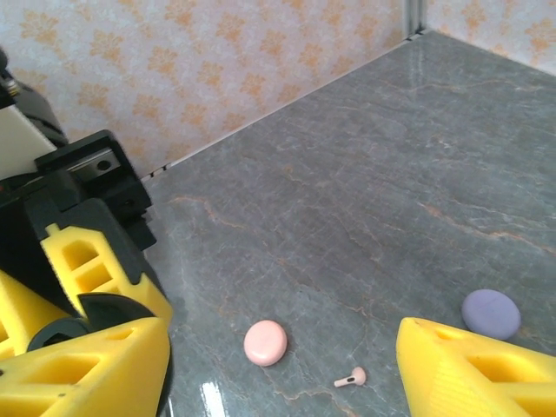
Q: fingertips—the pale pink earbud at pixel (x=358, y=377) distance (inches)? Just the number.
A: 11.2
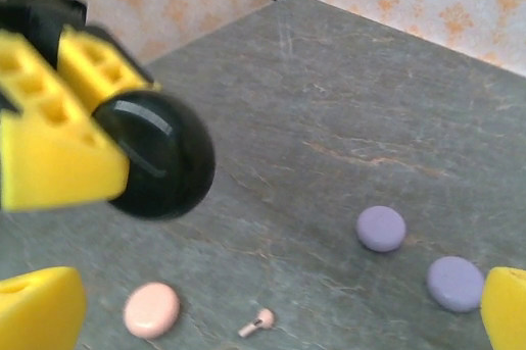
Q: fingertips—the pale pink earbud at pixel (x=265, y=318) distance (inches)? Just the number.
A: 11.4
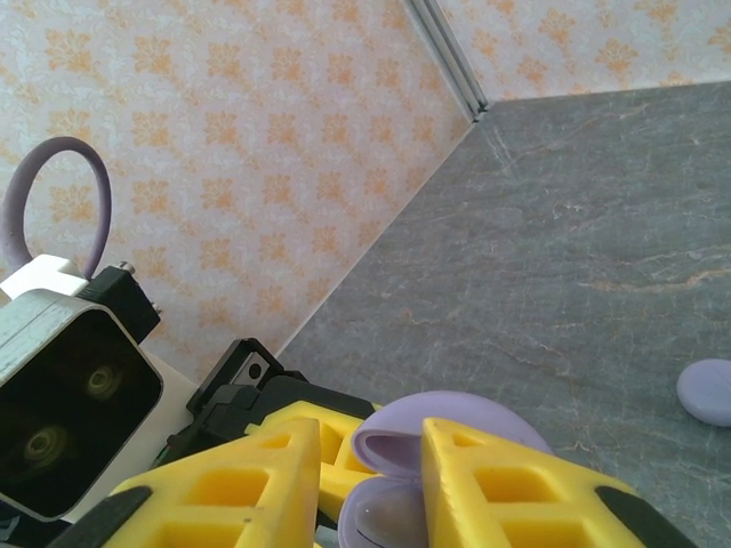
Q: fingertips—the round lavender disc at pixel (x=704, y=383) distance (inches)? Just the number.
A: 13.2
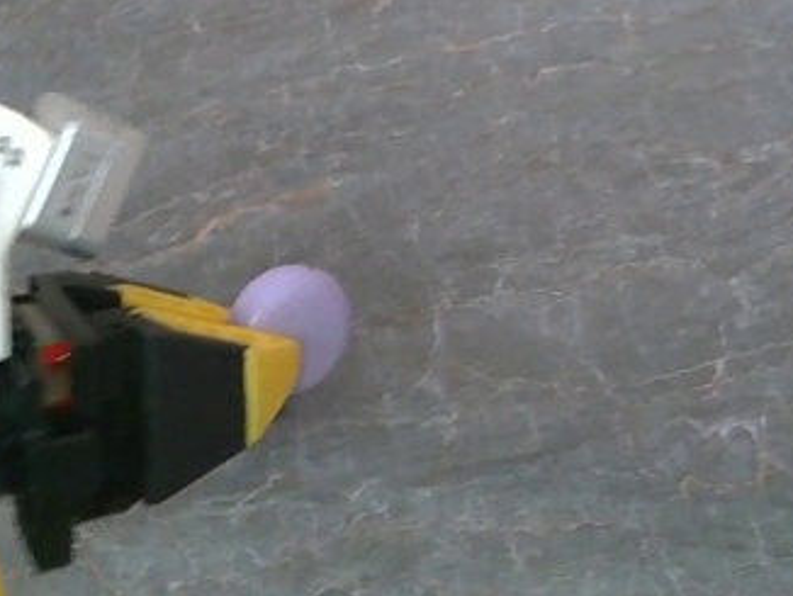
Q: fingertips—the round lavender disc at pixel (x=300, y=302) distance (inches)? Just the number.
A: 10.1
